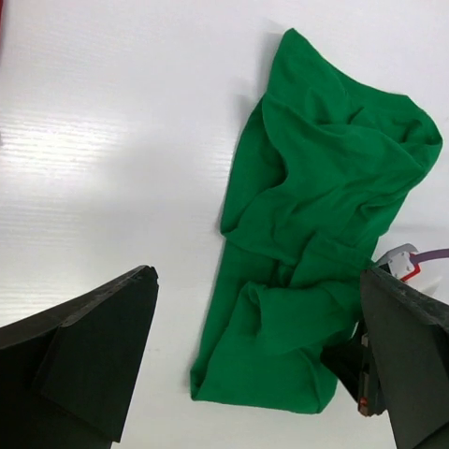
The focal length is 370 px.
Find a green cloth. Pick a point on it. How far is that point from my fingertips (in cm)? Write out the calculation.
Where the fingertips would meet: pixel (258, 269), depth: about 14.9 cm
Green cloth: pixel (333, 150), depth: about 37.0 cm
Ahead = object depth - fingertip depth = 37.0 - 14.9 = 22.1 cm
Right of the fingertips: about 6.7 cm
Down from the fingertips: about -9.7 cm
Straight-line distance = sqrt(ahead^2 + right^2 + down^2) = sqrt(22.1^2 + 6.7^2 + (-9.7)^2) = 25.0 cm
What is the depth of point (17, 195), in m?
0.29
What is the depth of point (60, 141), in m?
0.30
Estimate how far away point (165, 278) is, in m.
0.35
